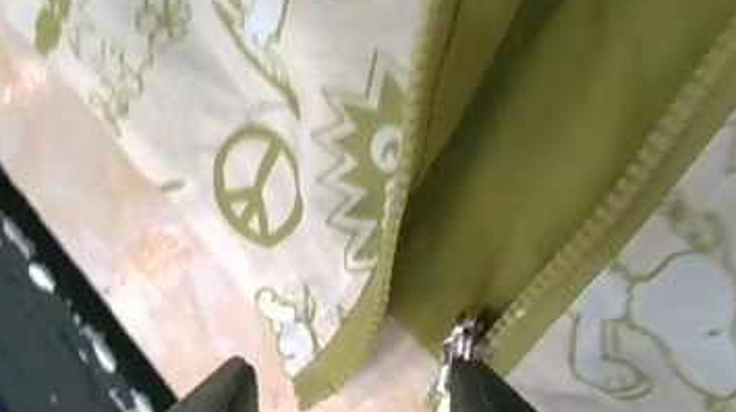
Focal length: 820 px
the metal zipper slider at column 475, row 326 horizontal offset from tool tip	0.027 metres to the right
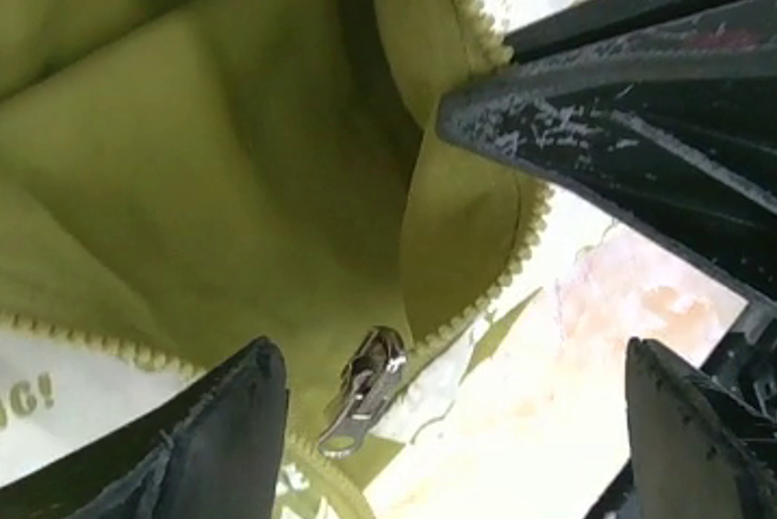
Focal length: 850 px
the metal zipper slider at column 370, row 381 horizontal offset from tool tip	0.019 metres to the left
